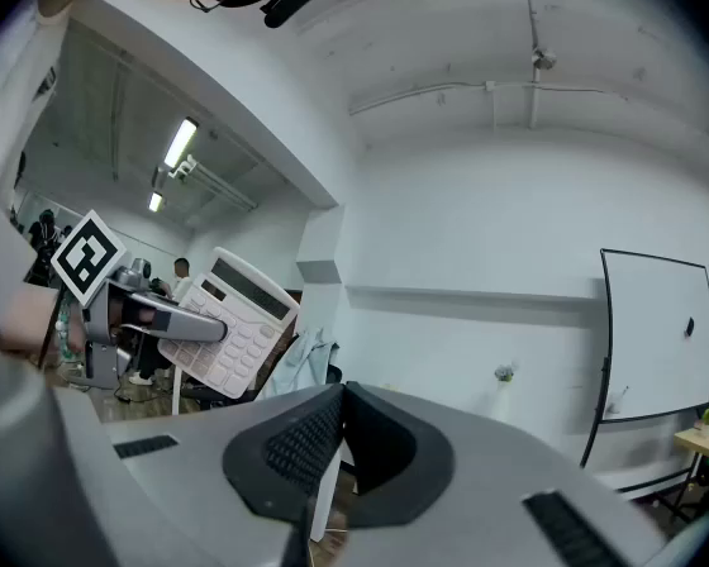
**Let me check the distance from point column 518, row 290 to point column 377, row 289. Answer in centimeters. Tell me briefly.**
Around 92.5 cm, point to point.

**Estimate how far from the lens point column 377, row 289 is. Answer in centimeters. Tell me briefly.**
Its depth is about 141.8 cm.

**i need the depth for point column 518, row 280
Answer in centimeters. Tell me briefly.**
Roughly 92.9 cm.

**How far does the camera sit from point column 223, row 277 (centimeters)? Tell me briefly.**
It's roughly 18.6 cm from the lens.

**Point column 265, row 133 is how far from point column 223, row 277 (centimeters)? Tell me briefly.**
Roughly 132.3 cm in a straight line.

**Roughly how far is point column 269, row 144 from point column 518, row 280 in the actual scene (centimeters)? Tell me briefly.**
About 179.7 cm, straight-line.

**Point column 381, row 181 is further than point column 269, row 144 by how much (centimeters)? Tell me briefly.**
Point column 381, row 181 sits 59.8 cm further back.

